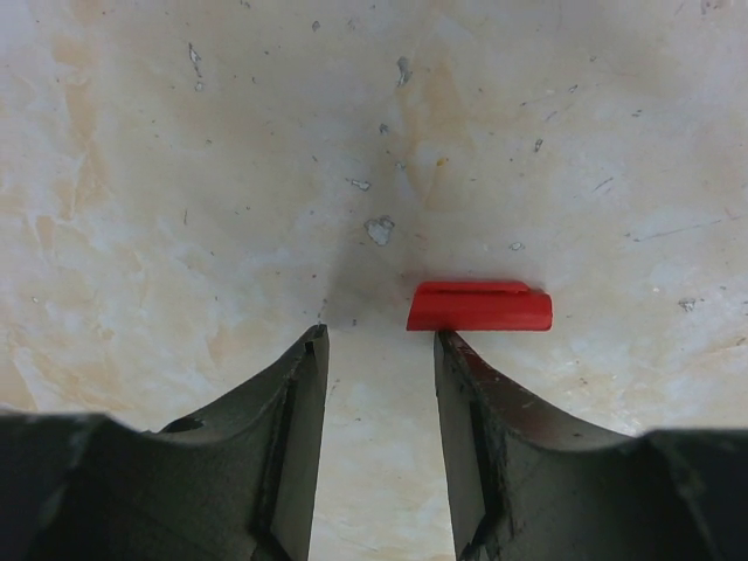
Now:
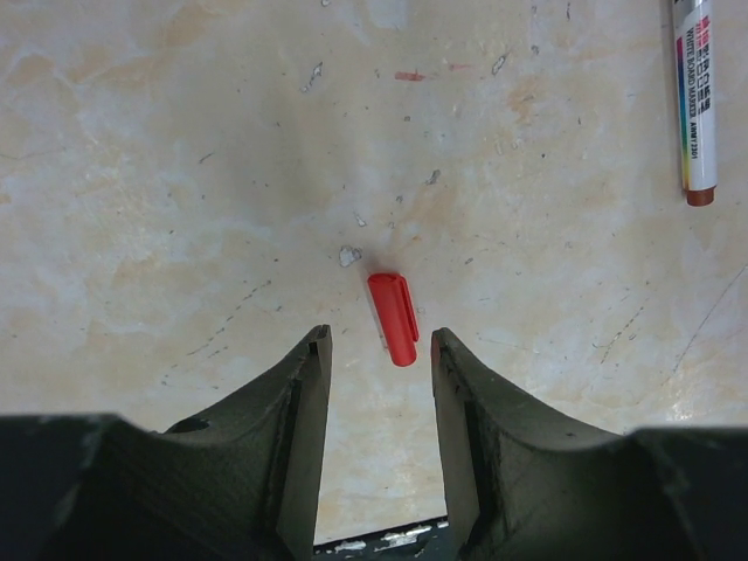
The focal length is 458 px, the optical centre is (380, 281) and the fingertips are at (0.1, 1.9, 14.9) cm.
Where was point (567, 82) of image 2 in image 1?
out of view
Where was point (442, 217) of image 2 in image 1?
[453, 114]
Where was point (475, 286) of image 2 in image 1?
[574, 174]
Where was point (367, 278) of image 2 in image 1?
[419, 244]
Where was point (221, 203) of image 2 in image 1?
[229, 250]
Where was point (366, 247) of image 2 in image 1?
[390, 209]
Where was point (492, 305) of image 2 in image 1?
[622, 185]
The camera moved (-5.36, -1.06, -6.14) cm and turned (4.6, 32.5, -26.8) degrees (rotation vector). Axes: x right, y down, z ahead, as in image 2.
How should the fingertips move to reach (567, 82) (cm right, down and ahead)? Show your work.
In image 1: out of view, so can't triangulate
Depth ≈ 15.7 cm
Right of the camera = (x − centre x) × depth ÷ focal length = (567 − 380) × 15.7 ÷ 458 = 6.4 cm
Down from the camera = (y − centre y) × depth ÷ focal length = (82 − 281) × 15.7 ÷ 458 = -6.8 cm
Offset = (right, down, depth) − fingertips = (6.4, -6.8, 15.7) − (0.1, 1.9, 14.9) = (6.3, -8.7, 0.8) cm
Between the fingers? no
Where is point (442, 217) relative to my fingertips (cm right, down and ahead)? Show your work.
In image 1: (453, 114)
Lens distortion: small
Corrected for the turn = (453, 114) rotated by (-4.6, -32.5, 26.8) degrees = (256, 140)
Disparity in x = 256 − 442 = -186 px
Pixels from centre = 256 − 380 = -124 px
Depth = (focal length × move right − pixels from centre × move ahead) ÷ disparity = (458 × (-5.36) − (-124) × (-6.14)) ÷ (-186) = (-2454.88 − 761.36) ÷ (-186) = -3216.24 ÷ (-186) = 17.3 cm
Right of the camera = (x − centre x) × depth ÷ focal length = (442 − 380) × 17.3 ÷ 458 = 2.3 cm
Down from the camera = (y − centre y) × depth ÷ focal length = (217 − 281) × 17.3 ÷ 458 = -2.4 cm
Offset = (right, down, depth) − fingertips = (2.3, -2.4, 17.3) − (0.1, 1.9, 14.9) = (2.2, -4.3, 2.4) cm
Between the fingers? no
